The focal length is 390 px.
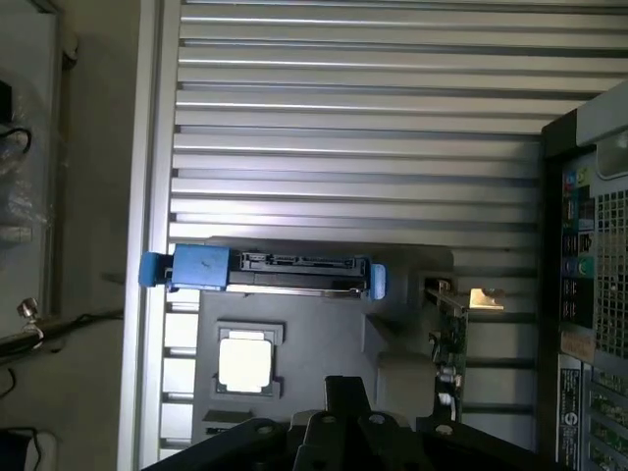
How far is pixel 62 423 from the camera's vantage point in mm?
1147

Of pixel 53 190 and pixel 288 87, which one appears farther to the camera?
pixel 53 190

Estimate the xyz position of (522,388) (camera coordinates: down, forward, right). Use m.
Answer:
(0.127, 0.328, 0.180)

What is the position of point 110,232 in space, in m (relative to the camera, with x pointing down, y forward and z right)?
(-0.025, 1.171, -0.618)

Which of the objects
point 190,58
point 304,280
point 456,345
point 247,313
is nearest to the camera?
point 304,280

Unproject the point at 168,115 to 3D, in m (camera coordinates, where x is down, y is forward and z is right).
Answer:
(-0.113, 0.347, -0.131)

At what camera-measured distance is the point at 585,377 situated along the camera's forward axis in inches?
12.05

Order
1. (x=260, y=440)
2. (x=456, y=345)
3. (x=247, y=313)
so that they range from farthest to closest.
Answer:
1. (x=247, y=313)
2. (x=456, y=345)
3. (x=260, y=440)

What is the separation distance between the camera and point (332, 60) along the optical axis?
34.5 centimetres

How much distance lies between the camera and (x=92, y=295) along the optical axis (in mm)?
1162

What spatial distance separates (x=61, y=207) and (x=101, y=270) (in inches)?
8.86

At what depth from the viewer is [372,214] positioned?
33.8cm

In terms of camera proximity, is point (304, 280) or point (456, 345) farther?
point (456, 345)

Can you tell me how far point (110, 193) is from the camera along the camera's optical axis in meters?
1.179

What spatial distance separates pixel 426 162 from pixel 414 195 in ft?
0.103

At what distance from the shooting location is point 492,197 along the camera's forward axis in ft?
1.102

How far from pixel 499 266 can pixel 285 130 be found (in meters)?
0.223

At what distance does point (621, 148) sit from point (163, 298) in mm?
370

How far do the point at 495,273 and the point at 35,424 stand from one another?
1.388 m

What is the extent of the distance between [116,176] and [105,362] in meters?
0.566

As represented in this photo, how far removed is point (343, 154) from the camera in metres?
0.341

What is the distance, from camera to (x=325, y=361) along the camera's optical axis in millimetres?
325
